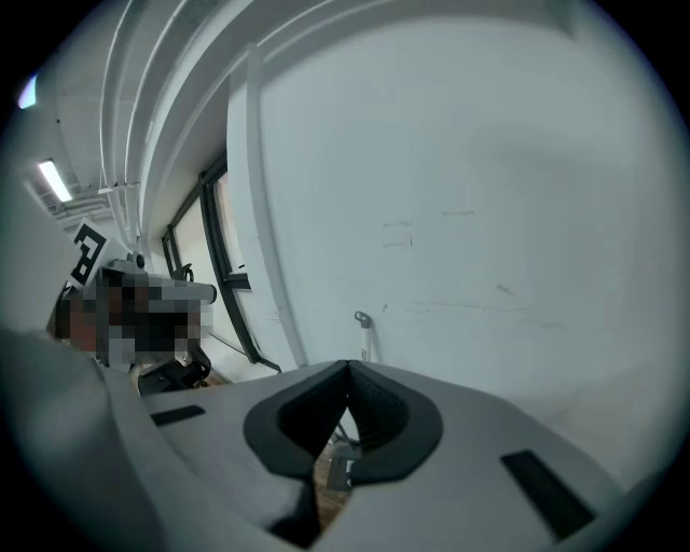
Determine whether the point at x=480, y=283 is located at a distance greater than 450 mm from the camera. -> No
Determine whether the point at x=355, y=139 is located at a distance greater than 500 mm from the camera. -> No
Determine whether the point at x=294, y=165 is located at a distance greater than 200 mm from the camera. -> Yes
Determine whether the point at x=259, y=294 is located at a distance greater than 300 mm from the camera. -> Yes
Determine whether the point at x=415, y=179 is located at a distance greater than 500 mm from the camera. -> No
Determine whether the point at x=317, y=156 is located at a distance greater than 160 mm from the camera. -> Yes
